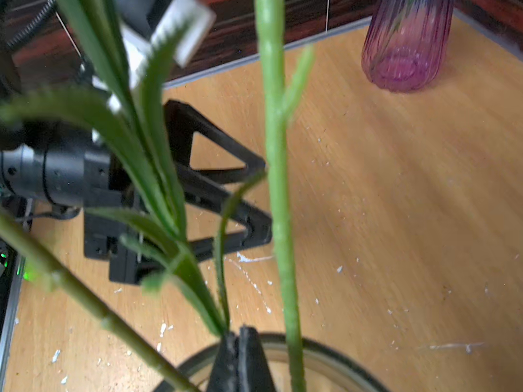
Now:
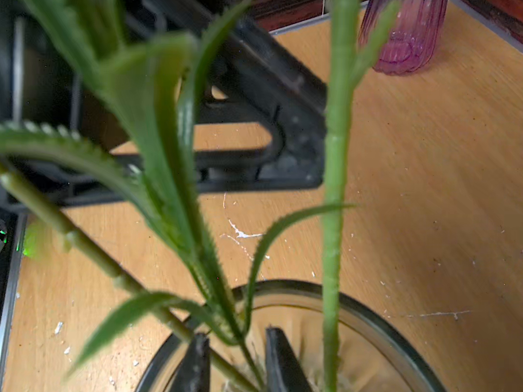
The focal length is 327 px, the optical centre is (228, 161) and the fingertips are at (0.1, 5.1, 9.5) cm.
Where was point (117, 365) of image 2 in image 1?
out of view
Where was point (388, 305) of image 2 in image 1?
[396, 336]
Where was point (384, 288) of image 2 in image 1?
[392, 317]
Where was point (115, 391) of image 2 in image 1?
out of view
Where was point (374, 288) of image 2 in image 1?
[381, 317]
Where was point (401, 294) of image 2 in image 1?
[410, 324]
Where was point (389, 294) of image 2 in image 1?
[397, 324]
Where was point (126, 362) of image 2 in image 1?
out of view
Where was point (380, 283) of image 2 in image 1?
[387, 312]
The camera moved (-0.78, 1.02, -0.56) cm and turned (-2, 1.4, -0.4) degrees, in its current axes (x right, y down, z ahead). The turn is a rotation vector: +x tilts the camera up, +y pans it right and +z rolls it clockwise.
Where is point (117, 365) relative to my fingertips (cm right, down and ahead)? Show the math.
In image 1: out of view, so can't triangulate
Depth ≈ 30.6 cm
Right of the camera ≈ -10.4 cm
Down from the camera ≈ 17.9 cm
Offset = (right, down, depth) - fingertips = (-10.4, 17.9, 30.6) - (0.1, 5.1, 9.5) = (-10.5, 12.8, 21.1) cm
Between the fingers? no
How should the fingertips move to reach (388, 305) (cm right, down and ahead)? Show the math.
In image 1: (396, 336)
Lens distortion: small, but non-square pixels can throw off triangulation
Depth ≈ 29.9 cm
Right of the camera ≈ 14.6 cm
Down from the camera ≈ 12.3 cm
Offset = (right, down, depth) - fingertips = (14.6, 12.3, 29.9) - (0.1, 5.1, 9.5) = (14.5, 7.2, 20.4) cm
Between the fingers? no
